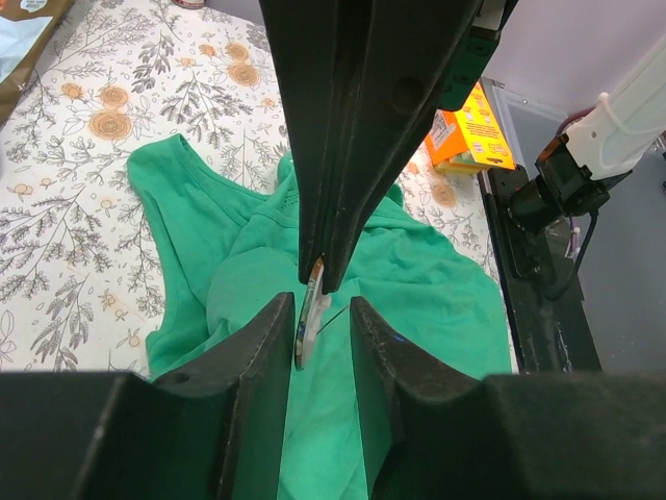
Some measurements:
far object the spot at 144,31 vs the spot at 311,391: The spot at 144,31.
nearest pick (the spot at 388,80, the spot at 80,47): The spot at 388,80.
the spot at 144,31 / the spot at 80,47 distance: 79 mm.
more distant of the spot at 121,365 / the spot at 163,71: The spot at 163,71.
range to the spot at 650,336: 558 mm.
